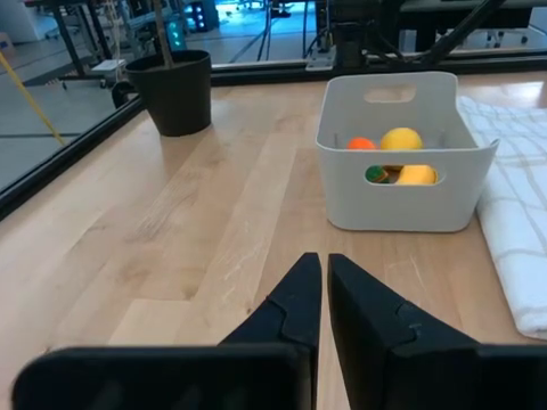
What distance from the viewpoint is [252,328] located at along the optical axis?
0.208 feet

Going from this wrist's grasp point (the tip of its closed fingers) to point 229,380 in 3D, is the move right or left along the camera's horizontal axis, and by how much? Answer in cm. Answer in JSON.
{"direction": "left", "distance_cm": 2.0}

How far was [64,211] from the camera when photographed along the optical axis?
41.5cm

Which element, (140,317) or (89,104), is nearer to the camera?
(140,317)

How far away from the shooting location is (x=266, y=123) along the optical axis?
55.9 cm

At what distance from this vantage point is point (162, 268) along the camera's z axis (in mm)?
315

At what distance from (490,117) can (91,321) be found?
483 millimetres

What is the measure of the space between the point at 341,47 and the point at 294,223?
18.25 inches

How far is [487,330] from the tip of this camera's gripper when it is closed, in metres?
0.178

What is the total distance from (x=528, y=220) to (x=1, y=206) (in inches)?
20.54

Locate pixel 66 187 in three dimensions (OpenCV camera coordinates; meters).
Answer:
(-0.252, -0.022, 0.463)

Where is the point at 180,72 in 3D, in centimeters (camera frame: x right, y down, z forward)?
(-12.1, -17.3, 48.9)

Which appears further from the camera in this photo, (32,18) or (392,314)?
(32,18)

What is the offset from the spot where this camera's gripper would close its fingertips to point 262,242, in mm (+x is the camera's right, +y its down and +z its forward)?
(-25, 13, 218)

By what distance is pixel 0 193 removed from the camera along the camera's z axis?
0.428 meters

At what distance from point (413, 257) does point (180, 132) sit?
389 mm

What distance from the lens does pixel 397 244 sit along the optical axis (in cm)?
30.2

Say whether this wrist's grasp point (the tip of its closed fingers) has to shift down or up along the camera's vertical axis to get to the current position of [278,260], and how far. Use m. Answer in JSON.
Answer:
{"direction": "down", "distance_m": 0.026}

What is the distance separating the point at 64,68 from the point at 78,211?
4.659m

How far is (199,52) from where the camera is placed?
0.560 meters

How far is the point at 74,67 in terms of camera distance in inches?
168.71

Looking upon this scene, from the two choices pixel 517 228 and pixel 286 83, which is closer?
pixel 517 228

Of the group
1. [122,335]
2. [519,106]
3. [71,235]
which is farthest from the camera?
[519,106]

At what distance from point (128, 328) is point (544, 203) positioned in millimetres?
349

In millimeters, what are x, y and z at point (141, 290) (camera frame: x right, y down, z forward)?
(-103, 68, 296)

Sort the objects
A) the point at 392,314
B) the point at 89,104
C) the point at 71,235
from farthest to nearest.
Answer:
the point at 89,104 > the point at 71,235 > the point at 392,314

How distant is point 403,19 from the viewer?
0.989m
